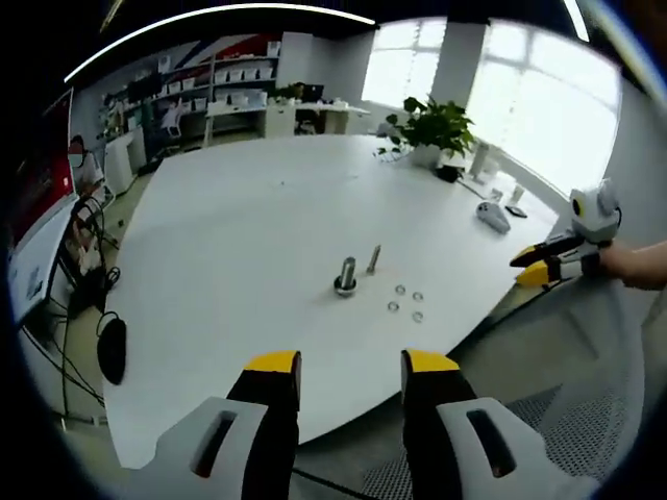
Looking through the camera, point column 311, row 357 is about 0.266 metres away.
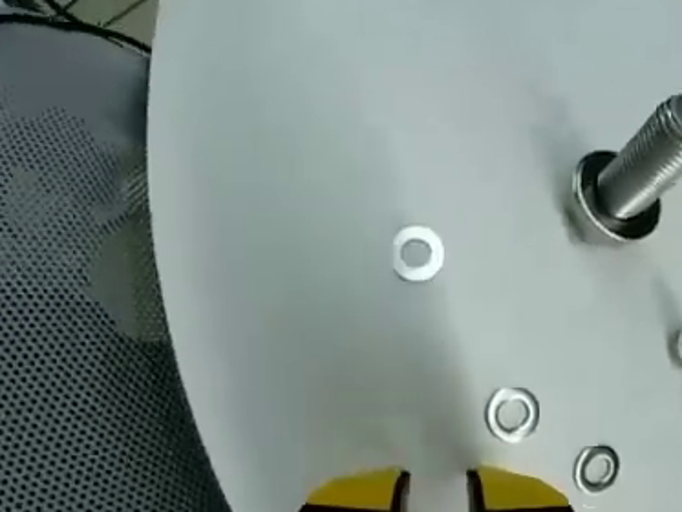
Looking through the camera, point column 490, row 163 is about 0.141 metres away.
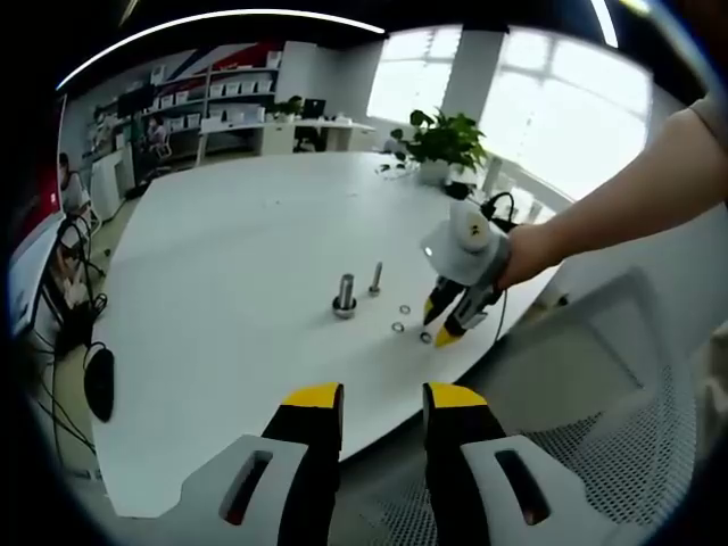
Looking through the camera, point column 478, row 149 is about 0.898 metres away.
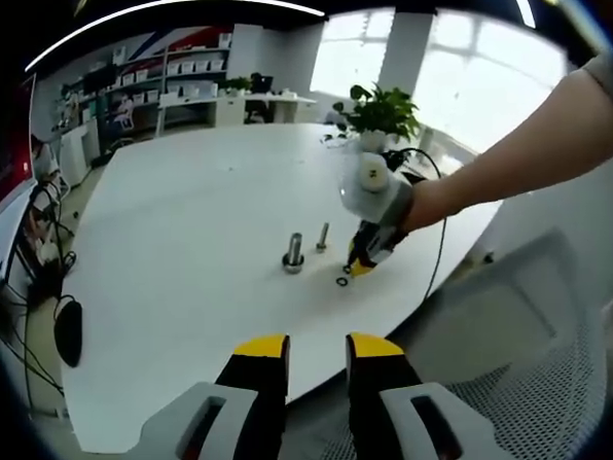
Looking through the camera, point column 280, row 301 is about 0.304 metres away.
